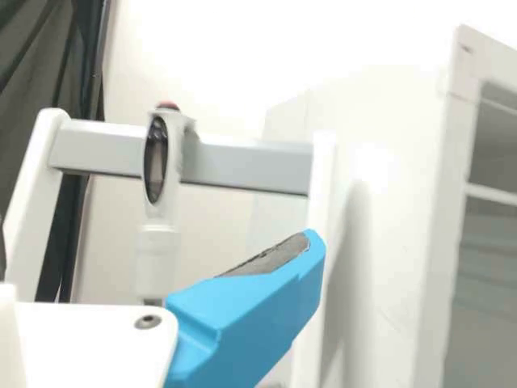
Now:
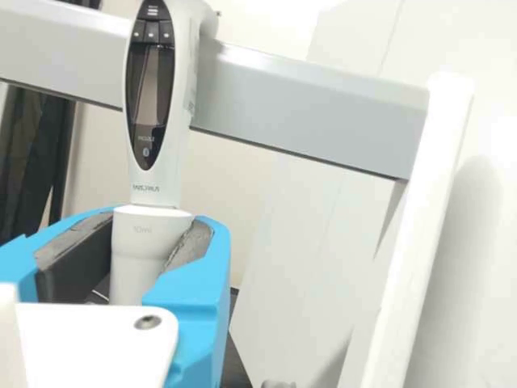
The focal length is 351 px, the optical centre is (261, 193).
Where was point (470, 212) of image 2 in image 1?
[359, 212]
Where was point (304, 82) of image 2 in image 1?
[244, 148]
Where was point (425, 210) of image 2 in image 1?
[320, 207]
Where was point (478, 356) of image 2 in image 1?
[376, 297]
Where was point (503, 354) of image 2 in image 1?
[386, 289]
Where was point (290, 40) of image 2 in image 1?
[263, 134]
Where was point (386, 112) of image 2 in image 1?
[292, 158]
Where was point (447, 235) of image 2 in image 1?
[351, 230]
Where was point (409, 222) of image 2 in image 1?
[313, 215]
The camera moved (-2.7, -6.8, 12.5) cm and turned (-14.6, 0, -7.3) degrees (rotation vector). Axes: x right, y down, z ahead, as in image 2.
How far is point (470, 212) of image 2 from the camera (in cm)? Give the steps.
Match in image 1: (359, 212)
Lens distortion: small
With the camera's turn undone = (359, 212) rotated by (14.6, 0, 7.3) degrees = (363, 134)
Disparity in x = 363 - 470 = -107 px
Pixels from centre = 363 - 261 = 102 px
Depth = (focal length * move right - pixels from centre * move ahead) / disparity = (351 * (-2.7) - 102 * 12.5) / (-107) = (-947.7 - 1275) / (-107) = -2222.7 / (-107) = 20.8 cm
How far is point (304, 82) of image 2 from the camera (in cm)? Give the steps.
Match in image 1: (244, 148)
Lens distortion: small
With the camera's turn undone = (244, 148) rotated by (14.6, 0, 7.3) degrees = (255, 50)
Disparity in x = 255 - 304 = -49 px
Pixels from centre = 255 - 261 = -6 px
Depth = (focal length * move right - pixels from centre * move ahead) / disparity = (351 * (-2.7) - (-6) * 12.5) / (-49) = (-947.7 - (-75)) / (-49) = -872.7 / (-49) = 17.8 cm
